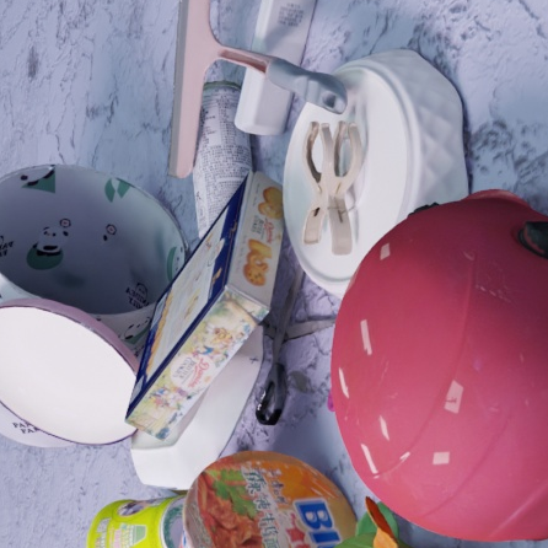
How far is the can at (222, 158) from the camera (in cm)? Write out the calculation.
Opposite edges: (222, 80), (201, 237)
Actual size ≈ 15.1 cm
Size in pixels = √((222 − 201)² + (237 − 80)²) = 158 px
Focal length ≈ 1130 px
Depth = focal length × actual size ÷ size in pixels = 1130 × 15.1 ÷ 158 = 108.0 cm
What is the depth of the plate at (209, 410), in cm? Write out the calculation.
Opposite edges: (133, 467), (264, 351)
Actual size ≈ 16.6 cm
Size in pixels = √((264 − 133)² + (467 − 351)²) = 175 px
Depth = focal length × actual size ÷ size in pixels = 1130 × 16.6 ÷ 175 = 107.2 cm
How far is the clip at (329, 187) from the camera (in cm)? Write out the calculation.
Opposite edges: (338, 121), (336, 255)
Actual size ≈ 10.3 cm
Size in pixels = √((338 − 336)² + (255 − 121)²) = 134 px
Depth = focal length × actual size ÷ size in pixels = 1130 × 10.3 ÷ 134 = 86.9 cm
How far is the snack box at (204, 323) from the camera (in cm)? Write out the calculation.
Opposite edges: (281, 189), (129, 425)
Actual size ≈ 24.6 cm
Size in pixels = √((281 − 129)² + (425 − 189)²) = 281 px
Depth = focal length × actual size ÷ size in pixels = 1130 × 24.6 ÷ 281 = 98.9 cm
